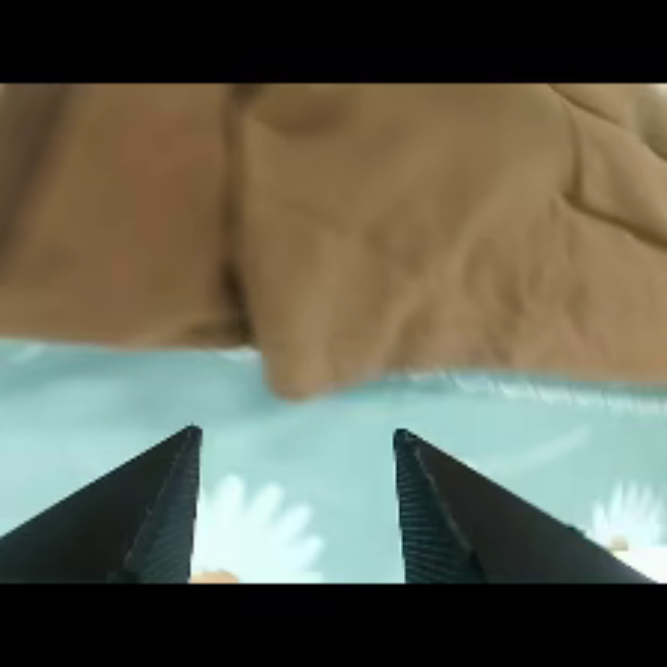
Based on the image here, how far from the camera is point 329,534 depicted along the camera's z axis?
1.063 ft

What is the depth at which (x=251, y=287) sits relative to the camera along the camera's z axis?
27.4 cm

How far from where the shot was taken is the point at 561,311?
1.244ft

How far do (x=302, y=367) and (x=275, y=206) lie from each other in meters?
0.067

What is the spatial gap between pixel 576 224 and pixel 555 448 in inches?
4.94

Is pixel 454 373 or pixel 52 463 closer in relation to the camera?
pixel 52 463

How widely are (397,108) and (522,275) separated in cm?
11.3

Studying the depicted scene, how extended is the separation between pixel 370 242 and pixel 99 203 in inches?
4.54

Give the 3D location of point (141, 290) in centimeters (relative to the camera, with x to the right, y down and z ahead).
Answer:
(-5.9, -1.9, 25.0)

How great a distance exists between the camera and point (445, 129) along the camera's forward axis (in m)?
0.311

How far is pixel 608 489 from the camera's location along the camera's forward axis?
446 mm

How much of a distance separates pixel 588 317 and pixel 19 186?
0.979 ft

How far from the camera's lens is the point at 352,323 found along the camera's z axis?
30.5cm

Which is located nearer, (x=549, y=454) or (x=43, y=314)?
(x=43, y=314)

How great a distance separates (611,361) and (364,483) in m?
0.182

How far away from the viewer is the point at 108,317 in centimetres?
24.5

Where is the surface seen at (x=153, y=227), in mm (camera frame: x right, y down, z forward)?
(-55, -41, 248)

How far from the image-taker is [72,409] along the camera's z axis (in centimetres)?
24.5

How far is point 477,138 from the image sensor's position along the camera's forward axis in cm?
32.2

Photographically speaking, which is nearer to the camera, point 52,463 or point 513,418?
point 52,463

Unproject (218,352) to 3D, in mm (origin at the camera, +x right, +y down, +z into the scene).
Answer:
(-35, 3, 272)
